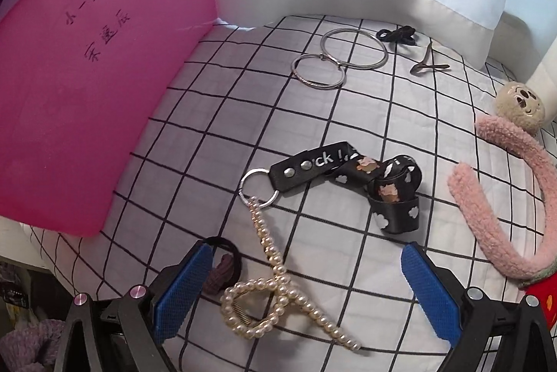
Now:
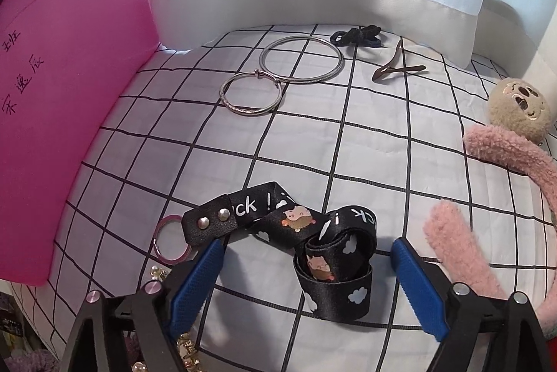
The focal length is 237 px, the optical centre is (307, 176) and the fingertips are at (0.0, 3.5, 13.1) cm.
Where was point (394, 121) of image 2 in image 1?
[426, 105]
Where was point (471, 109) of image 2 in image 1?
[482, 103]
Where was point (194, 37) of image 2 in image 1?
[258, 17]
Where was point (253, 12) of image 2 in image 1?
[308, 2]
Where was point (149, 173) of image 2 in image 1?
[232, 126]
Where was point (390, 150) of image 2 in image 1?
[424, 126]
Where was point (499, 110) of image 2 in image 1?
[503, 106]
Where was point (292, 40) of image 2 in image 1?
[345, 31]
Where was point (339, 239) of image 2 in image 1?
[401, 173]
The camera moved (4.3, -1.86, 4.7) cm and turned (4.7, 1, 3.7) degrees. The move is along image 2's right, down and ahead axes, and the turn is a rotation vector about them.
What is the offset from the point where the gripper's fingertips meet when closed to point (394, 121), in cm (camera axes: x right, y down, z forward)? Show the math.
In image 1: (426, 105)
Lens distortion: too large to triangulate
Depth by eye ≈ 15.5 cm
Right of the camera ≈ 6.1 cm
Down from the camera ≈ -3.8 cm
Offset = (right, down, depth) − fingertips = (6.1, -3.8, 15.5) − (0.0, 3.5, 13.1) = (6.1, -7.3, 2.4) cm
Would closing now pinch that exact spot? no
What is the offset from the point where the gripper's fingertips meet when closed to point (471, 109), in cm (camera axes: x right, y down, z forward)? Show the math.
In image 1: (482, 103)
Lens distortion: too large to triangulate
Depth by eye ≈ 16.5 cm
Right of the camera ≈ 14.4 cm
Down from the camera ≈ -5.8 cm
Offset = (right, down, depth) − fingertips = (14.4, -5.8, 16.5) − (0.0, 3.5, 13.1) = (14.4, -9.3, 3.4) cm
Would closing now pinch that exact spot? no
